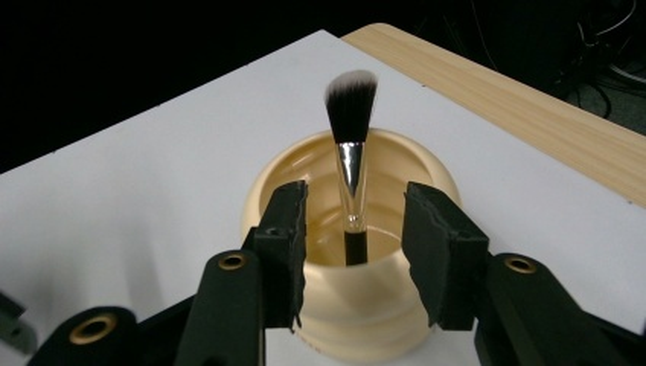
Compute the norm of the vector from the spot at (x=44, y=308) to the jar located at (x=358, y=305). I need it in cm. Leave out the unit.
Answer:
26.5
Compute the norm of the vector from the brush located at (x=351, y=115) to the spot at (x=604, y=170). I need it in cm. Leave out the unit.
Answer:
24.8
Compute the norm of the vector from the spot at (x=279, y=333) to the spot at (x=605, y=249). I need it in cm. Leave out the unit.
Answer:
21.2
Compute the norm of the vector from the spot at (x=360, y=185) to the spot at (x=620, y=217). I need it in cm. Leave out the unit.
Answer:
19.0
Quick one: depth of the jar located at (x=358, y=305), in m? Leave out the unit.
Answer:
0.126
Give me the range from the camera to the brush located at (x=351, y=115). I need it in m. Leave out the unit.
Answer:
0.154
